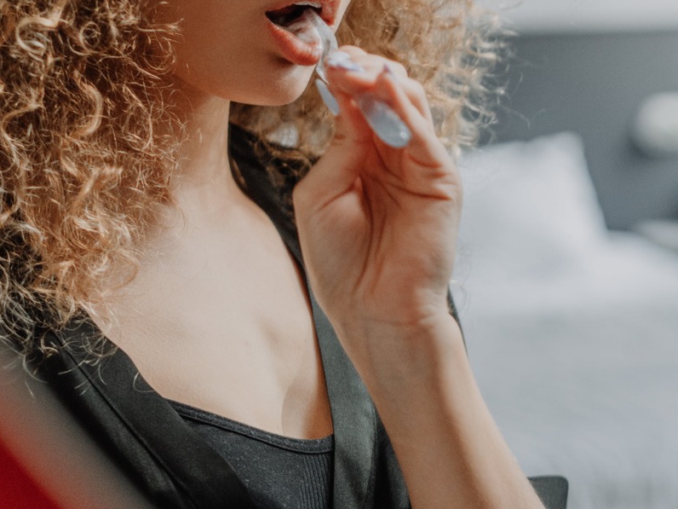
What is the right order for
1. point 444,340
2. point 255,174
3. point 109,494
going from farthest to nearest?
point 255,174
point 444,340
point 109,494

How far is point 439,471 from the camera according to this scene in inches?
20.7

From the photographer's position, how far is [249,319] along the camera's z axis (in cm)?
65

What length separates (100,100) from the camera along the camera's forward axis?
57cm

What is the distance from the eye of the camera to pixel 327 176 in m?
0.52

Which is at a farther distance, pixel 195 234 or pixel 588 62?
pixel 588 62

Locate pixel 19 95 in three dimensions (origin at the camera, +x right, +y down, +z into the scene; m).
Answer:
(-0.19, -0.09, 0.54)

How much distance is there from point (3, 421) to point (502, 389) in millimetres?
1668

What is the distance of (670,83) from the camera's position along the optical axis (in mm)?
3481

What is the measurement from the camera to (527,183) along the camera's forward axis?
9.77ft

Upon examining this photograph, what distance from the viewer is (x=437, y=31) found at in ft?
2.67

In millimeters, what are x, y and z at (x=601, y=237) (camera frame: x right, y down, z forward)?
(910, -58, 3191)

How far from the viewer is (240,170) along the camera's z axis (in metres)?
0.74

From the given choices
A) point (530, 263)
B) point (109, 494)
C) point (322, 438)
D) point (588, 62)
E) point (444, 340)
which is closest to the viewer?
point (109, 494)

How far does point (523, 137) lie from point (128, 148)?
9.66ft

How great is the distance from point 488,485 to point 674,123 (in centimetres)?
322

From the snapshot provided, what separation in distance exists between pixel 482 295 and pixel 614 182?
1.23m

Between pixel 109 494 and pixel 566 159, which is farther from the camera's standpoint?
pixel 566 159

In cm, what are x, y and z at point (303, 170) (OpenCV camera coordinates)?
(-3, -7, 78)

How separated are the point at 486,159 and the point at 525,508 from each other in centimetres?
241

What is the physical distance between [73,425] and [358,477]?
0.20m

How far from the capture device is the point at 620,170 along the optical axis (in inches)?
138
